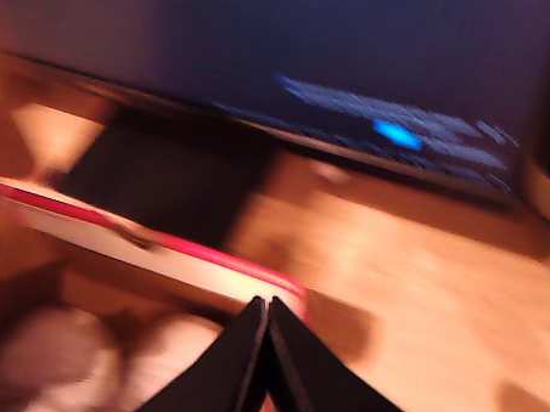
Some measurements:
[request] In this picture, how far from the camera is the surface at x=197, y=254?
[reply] approximately 12.2 inches
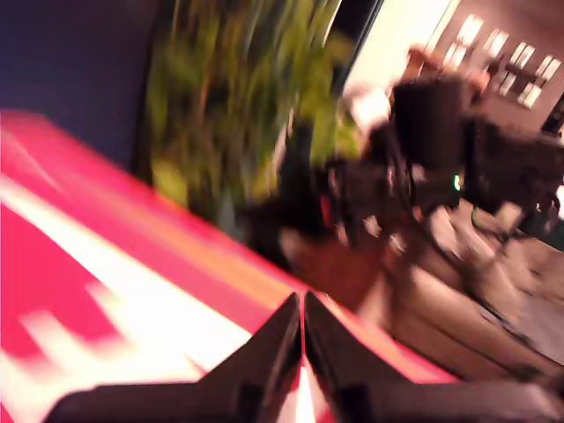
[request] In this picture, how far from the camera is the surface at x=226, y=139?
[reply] approximately 24.4 inches
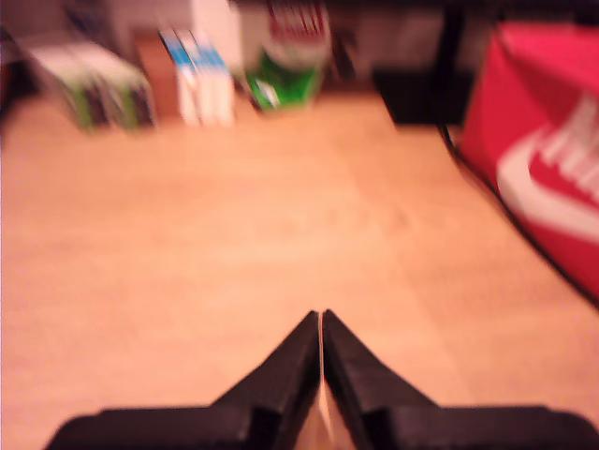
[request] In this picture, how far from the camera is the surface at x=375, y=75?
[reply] approximately 22.8 inches
